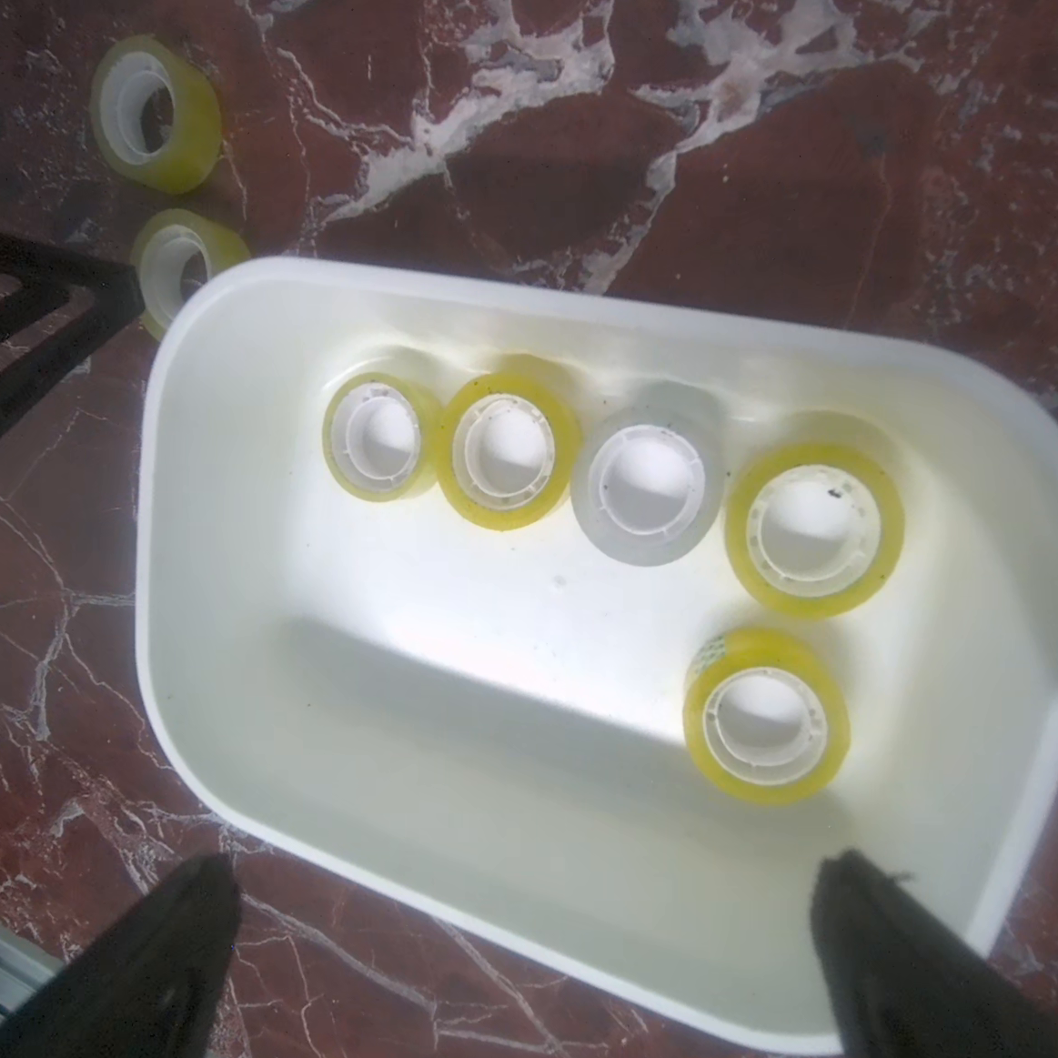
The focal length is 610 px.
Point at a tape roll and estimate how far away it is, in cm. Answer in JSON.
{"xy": [763, 709], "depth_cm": 20.6}
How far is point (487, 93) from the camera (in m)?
0.21
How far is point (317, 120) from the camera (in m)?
0.23
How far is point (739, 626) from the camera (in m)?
0.20
